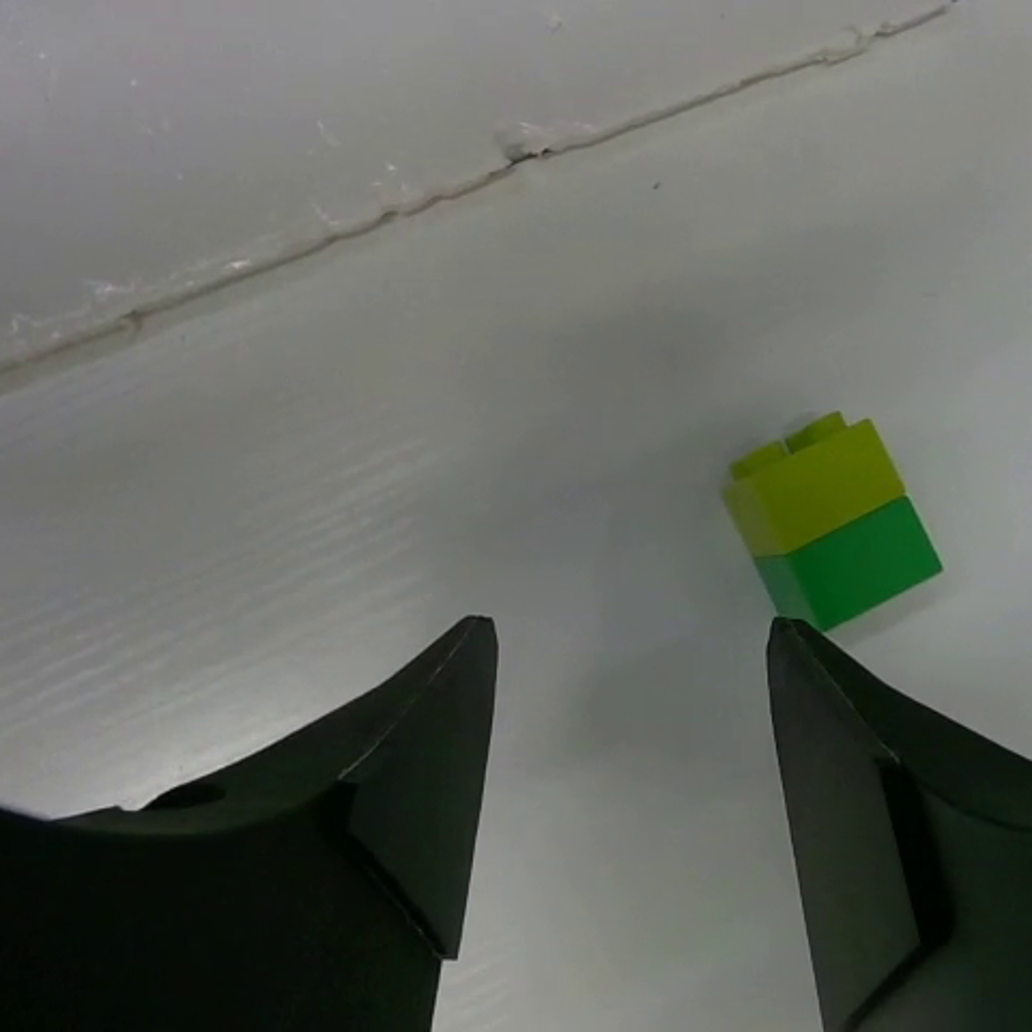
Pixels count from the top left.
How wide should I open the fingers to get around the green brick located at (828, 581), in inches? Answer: 0.7 in
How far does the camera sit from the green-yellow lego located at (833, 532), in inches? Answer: 7.3 in
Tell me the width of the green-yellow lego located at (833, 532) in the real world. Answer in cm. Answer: 3.7 cm
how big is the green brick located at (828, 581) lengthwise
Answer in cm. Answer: 3.7 cm
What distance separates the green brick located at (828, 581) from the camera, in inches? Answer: 7.2 in
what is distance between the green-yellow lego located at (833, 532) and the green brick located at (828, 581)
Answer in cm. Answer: 1.1 cm
